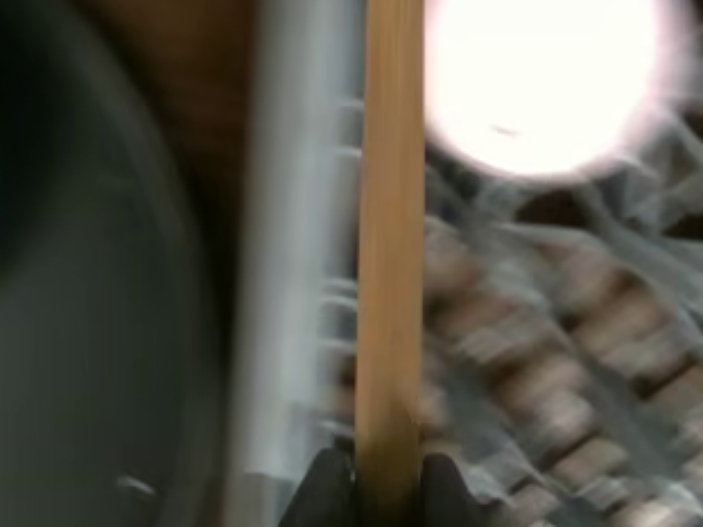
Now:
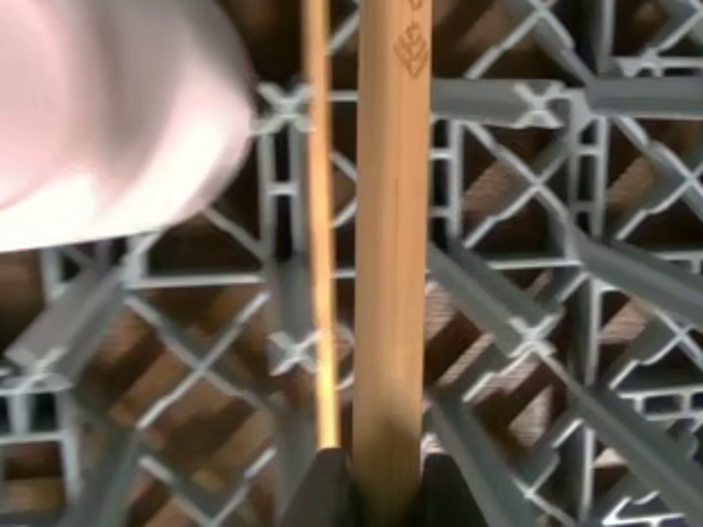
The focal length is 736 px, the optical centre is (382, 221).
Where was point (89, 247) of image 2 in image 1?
[451, 190]
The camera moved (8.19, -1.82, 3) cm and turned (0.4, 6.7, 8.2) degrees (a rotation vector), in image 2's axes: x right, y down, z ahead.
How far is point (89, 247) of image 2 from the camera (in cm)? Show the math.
Same point in image 1: (451, 190)
Lens distortion: small
Without the rotation = (451, 190) rotated by (-0.4, -6.7, -8.2) degrees = (360, 192)
Parallax in x = 360 - 89 = 271 px
Pixels from centre = 360 - 382 = -22 px
Depth = (focal length · move right - pixels from centre · move ahead) / parallax = (736 · 8.19 - (-22) · 3) / 271 = (6027.84 - (-66)) / 271 = 6093.84 / 271 = 22.5 cm
